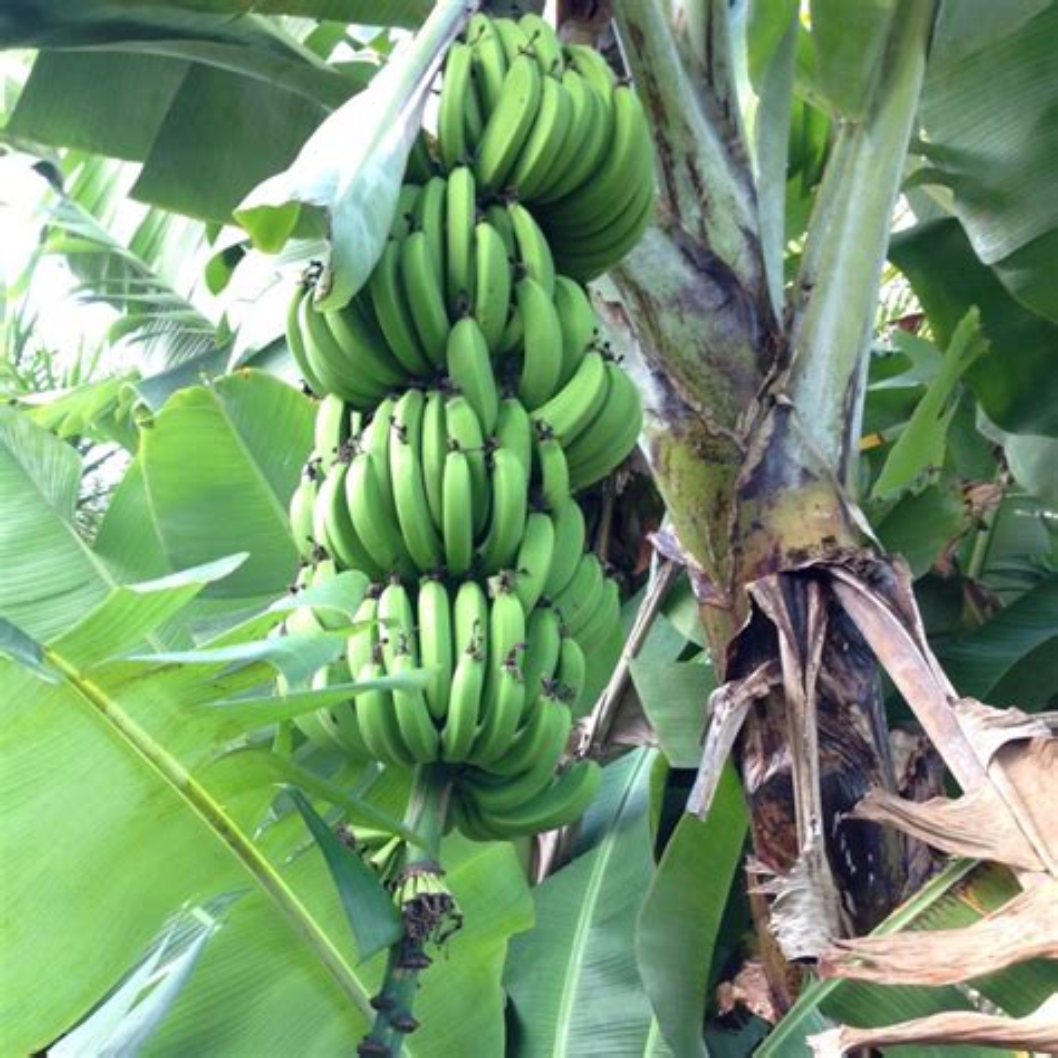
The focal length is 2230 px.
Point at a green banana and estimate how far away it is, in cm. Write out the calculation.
Location: (414, 485)
Edges: (402, 396), (422, 572)
Span in pixels = sqrt((422 - 402)^2 + (572 - 396)^2) = 177 px
Real span: about 16.4 cm
Distance from the camera = focal length * real span / span in pixels = 2230 * 16.4 / 177 = 206.6 cm
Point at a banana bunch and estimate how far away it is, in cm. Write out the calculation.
Location: (478, 431)
Edges: (451, 820), (525, 16)
Span in pixels = sqrt((525 - 451)^2 + (820 - 16)^2) = 807 px
Real span: about 77.0 cm
Distance from the camera = focal length * real span / span in pixels = 2230 * 77.0 / 807 = 212.8 cm
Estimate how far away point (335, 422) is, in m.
2.174
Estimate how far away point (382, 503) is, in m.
2.066
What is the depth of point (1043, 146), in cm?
286.3
